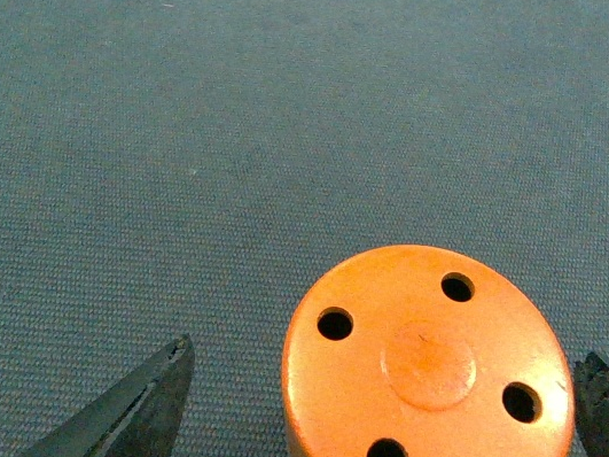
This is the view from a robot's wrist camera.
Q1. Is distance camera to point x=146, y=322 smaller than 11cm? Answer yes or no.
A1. no

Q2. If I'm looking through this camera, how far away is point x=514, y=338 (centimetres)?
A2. Maybe 6.8cm.

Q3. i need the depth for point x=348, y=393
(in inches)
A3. 2.5in.

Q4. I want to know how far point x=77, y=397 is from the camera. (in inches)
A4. About 5.1in.

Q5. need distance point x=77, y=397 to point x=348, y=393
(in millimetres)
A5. I'd say 101mm.

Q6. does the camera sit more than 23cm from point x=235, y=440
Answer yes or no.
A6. no

